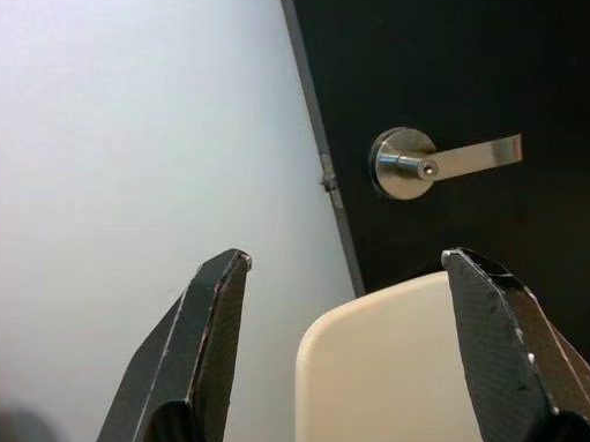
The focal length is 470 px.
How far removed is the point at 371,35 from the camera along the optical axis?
374mm

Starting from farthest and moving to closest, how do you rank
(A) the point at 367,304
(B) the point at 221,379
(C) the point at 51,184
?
(C) the point at 51,184 > (A) the point at 367,304 > (B) the point at 221,379

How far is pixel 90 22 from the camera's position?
1.349 feet

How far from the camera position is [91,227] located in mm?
464

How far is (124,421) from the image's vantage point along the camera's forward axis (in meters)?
0.067

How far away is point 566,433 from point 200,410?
53mm

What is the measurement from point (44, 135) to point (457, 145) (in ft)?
1.224

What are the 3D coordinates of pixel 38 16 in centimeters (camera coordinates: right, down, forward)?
(-21.7, -17.4, 40.3)

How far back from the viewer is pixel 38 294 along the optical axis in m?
0.467

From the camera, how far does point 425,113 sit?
40.0 cm

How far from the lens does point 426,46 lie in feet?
1.268

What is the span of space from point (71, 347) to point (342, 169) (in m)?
0.327

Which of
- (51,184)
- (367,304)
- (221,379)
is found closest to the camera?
(221,379)

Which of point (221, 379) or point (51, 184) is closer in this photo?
point (221, 379)

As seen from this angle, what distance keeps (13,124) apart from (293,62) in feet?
0.843

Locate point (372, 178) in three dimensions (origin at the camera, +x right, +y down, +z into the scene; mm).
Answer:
(67, -37, 403)

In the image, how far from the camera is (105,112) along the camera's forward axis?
0.436 meters

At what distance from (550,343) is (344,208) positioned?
0.337 metres

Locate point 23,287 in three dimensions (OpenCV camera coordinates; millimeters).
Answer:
(-257, 63, 462)

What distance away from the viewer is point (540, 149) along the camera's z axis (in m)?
0.436

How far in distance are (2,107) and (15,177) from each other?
0.203 ft

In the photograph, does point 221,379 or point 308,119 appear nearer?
point 221,379

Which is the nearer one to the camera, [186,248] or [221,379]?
[221,379]
